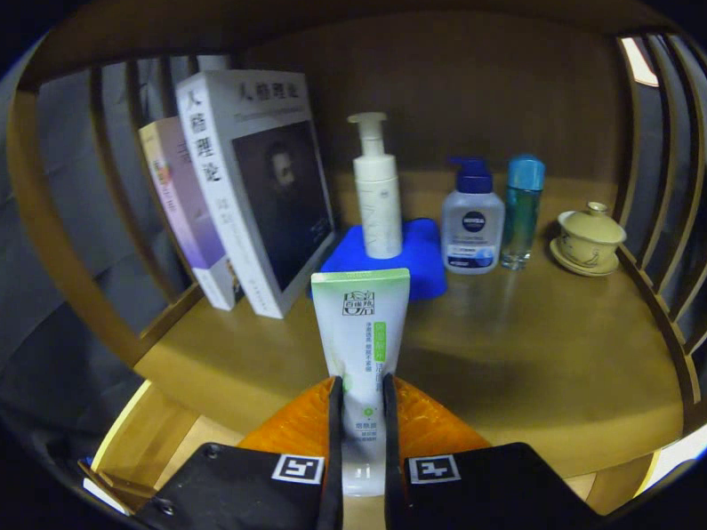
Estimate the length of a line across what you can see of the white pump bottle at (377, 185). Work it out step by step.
Actual span ≈ 4.3 cm
Edge pixels: (356, 188), (398, 183)
Span in pixels = √((398 - 356)² + (188 - 183)²) = 42 px
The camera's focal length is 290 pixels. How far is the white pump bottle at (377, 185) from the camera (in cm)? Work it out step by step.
Distance from the camera = focal length × actual span / span in pixels = 290 × 4.3 / 42 = 29.7 cm
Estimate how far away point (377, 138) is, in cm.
26.1
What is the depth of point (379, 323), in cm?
13.2
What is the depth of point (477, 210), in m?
0.252
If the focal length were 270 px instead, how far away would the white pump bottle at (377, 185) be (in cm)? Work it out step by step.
Distance from the camera = focal length × actual span / span in pixels = 270 × 4.3 / 42 = 27.6 cm
